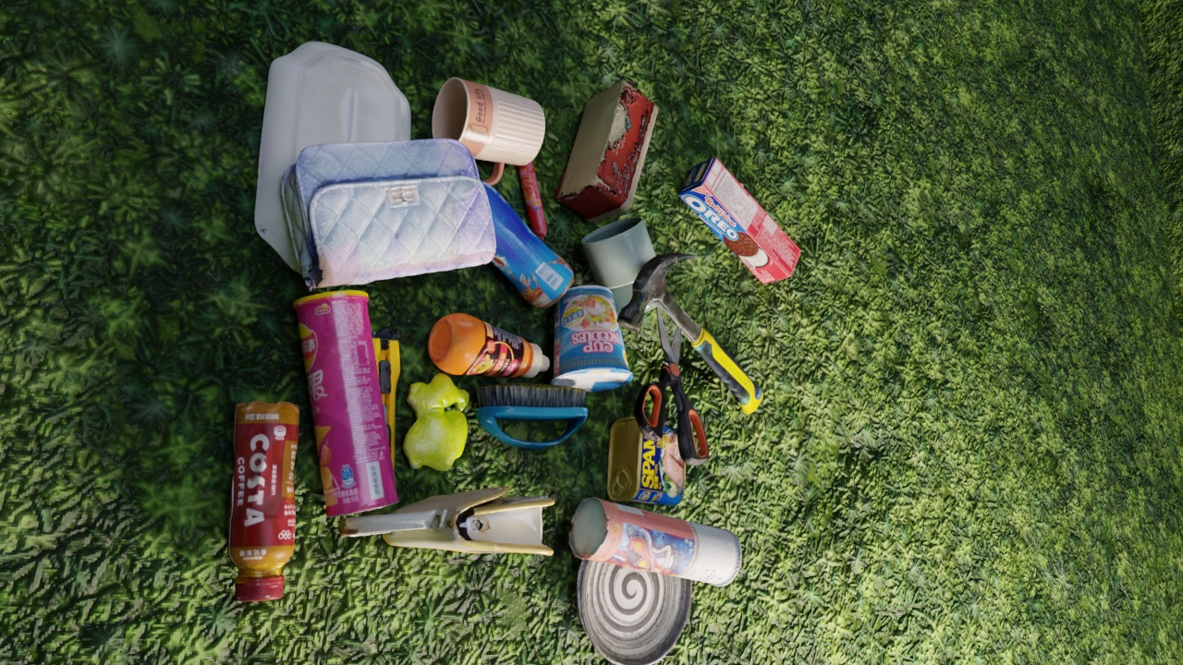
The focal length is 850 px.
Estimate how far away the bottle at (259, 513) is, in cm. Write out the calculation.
Edge pixels: (265, 402), (258, 600)
Actual size ≈ 18.0 cm
Apparent size = √((265 - 258)² + (600 - 402)²) = 198 px
Distance from the camera = focal length × actual size / apparent size = 850 × 18.0 / 198 = 77.3 cm
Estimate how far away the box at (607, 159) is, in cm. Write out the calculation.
Edge pixels: (631, 84), (586, 219)
Actual size ≈ 18.0 cm
Apparent size = √((631 - 586)² + (219 - 84)²) = 142 px
Distance from the camera = focal length × actual size / apparent size = 850 × 18.0 / 142 = 107.7 cm
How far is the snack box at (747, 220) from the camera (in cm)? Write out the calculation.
Edge pixels: (691, 169), (792, 274)
Actual size ≈ 21.2 cm
Apparent size = √((792 - 691)² + (274 - 169)²) = 146 px
Distance from the camera = focal length × actual size / apparent size = 850 × 21.2 / 146 = 123.4 cm
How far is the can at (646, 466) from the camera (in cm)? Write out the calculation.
Edge pixels: (633, 417), (633, 502)
Actual size ≈ 10.5 cm
Apparent size = 502 - 417 = 85 px
Distance from the camera = focal length × actual size / apparent size = 850 × 10.5 / 85 = 105.0 cm
